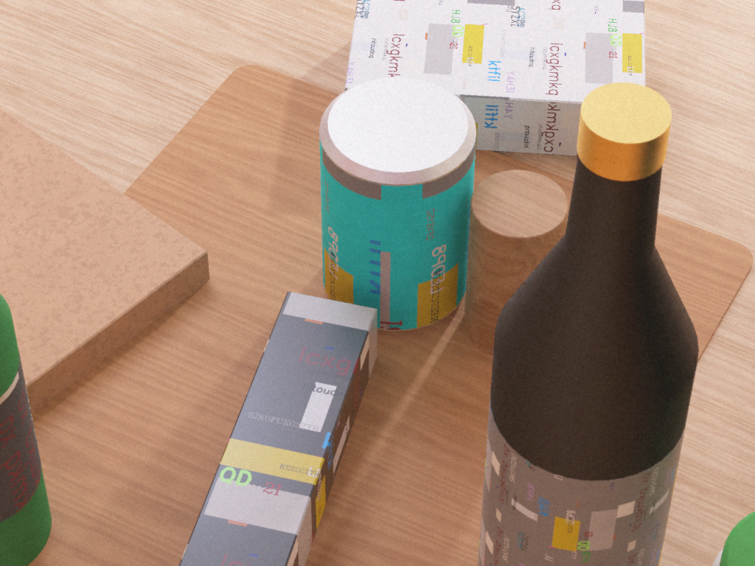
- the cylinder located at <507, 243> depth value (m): 0.918
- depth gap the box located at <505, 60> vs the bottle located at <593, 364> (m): 0.365
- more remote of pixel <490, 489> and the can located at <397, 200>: can located at <397, 200>
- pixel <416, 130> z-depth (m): 0.927
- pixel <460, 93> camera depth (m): 1.051
